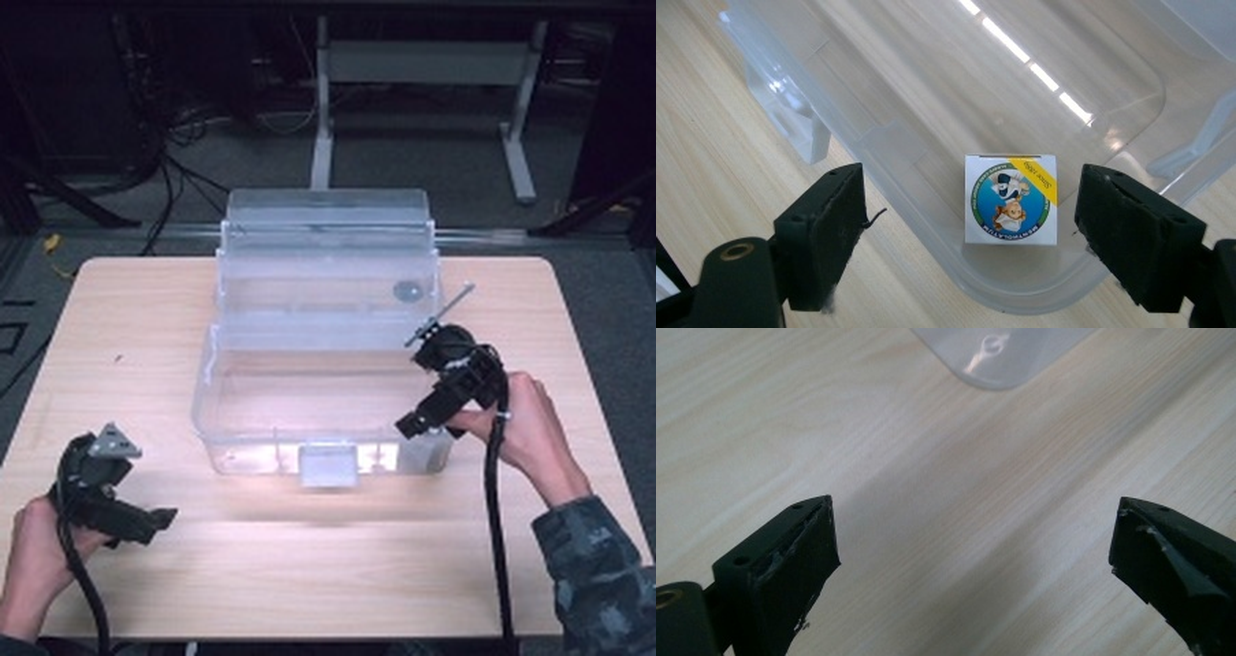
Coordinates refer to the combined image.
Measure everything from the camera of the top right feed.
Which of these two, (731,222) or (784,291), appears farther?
(731,222)

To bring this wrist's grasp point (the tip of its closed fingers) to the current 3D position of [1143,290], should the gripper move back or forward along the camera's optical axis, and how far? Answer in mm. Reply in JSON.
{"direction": "back", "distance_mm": 45}

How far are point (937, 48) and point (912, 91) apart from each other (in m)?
0.04

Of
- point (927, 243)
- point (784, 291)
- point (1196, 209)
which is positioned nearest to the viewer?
point (784, 291)

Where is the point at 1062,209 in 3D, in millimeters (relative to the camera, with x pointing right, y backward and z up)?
(82, -207, -32)

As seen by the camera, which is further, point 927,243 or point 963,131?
point 963,131

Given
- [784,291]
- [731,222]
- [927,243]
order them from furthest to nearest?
1. [731,222]
2. [927,243]
3. [784,291]

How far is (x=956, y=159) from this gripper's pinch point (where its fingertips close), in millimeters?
106

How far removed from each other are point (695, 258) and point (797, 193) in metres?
0.10

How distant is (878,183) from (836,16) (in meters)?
0.18

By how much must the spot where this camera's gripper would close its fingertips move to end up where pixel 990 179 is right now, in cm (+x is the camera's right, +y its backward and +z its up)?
(1.3, -3.6, -0.1)

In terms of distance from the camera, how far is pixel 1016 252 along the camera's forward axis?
209 millimetres

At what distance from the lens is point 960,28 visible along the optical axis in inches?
8.94

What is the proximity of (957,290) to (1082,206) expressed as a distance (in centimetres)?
14.3

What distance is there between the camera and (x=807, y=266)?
0.218 ft

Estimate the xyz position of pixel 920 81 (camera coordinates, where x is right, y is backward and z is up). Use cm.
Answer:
(-1.9, -22.6, 6.3)

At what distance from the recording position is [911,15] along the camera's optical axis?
0.760 feet

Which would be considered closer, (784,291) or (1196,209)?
(784,291)

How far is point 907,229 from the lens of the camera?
0.713ft

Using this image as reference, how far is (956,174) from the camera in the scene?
21.7 centimetres

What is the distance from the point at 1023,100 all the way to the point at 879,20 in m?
0.13

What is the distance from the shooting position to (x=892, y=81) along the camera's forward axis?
228mm

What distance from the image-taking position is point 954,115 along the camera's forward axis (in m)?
0.22

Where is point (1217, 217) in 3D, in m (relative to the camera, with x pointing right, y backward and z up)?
(0.182, -0.198, -0.036)

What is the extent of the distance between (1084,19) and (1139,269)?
0.21m

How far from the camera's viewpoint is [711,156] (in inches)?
9.31

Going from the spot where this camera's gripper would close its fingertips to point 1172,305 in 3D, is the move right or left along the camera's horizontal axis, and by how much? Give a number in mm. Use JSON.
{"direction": "right", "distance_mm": 43}
